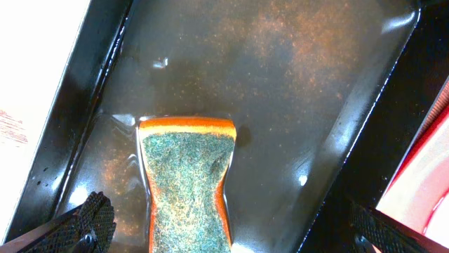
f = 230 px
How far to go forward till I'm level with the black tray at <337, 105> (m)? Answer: approximately 0.083 m
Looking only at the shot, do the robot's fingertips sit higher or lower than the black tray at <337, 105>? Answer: lower
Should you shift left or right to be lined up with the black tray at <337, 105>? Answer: right
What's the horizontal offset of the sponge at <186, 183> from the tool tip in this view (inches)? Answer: left by 0.8 in
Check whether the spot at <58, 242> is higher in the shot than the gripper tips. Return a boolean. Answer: false
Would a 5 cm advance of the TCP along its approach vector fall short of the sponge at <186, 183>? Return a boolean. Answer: false
